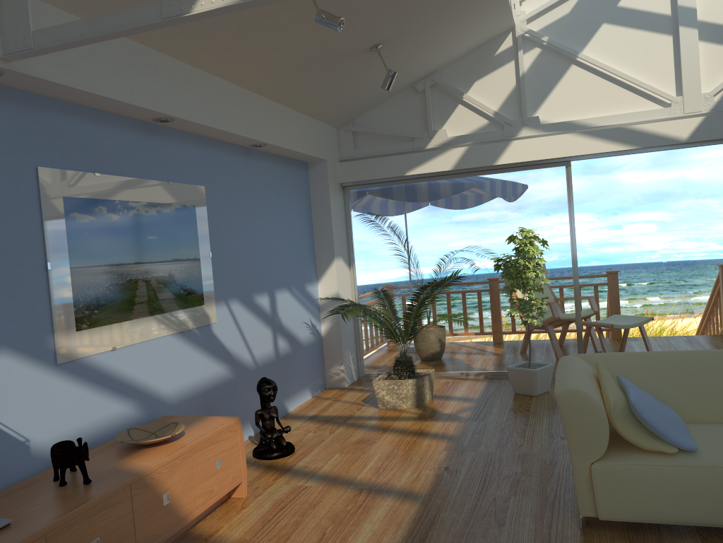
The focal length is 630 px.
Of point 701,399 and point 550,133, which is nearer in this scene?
point 701,399

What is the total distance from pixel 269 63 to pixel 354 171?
80.0 inches

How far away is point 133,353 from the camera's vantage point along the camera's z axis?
138 inches

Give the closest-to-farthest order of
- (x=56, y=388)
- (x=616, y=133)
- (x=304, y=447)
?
(x=56, y=388)
(x=304, y=447)
(x=616, y=133)

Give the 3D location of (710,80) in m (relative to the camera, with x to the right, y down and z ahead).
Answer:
(2.94, -1.61, 5.28)

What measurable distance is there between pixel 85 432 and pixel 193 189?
67.3 inches

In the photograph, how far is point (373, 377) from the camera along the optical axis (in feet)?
21.0

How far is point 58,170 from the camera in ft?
10.1

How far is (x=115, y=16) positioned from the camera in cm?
239

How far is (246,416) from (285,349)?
82 cm

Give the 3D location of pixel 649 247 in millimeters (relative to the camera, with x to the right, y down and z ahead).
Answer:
(5305, -448, 11517)

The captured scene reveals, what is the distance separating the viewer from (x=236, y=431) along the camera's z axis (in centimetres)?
347

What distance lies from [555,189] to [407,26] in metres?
2.08

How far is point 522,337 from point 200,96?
12.0 ft

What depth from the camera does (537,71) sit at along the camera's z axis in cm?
571

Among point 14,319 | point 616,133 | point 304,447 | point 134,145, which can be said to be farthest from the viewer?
point 616,133

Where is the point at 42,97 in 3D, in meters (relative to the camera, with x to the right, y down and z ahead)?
(-1.53, -0.83, 3.00)

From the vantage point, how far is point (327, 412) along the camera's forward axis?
5207 mm

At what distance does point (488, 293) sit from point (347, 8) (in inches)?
119

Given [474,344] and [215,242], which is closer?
[215,242]

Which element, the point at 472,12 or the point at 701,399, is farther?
the point at 472,12

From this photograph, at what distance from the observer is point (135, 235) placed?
3.57 m

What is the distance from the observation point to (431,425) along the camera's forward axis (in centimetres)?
459
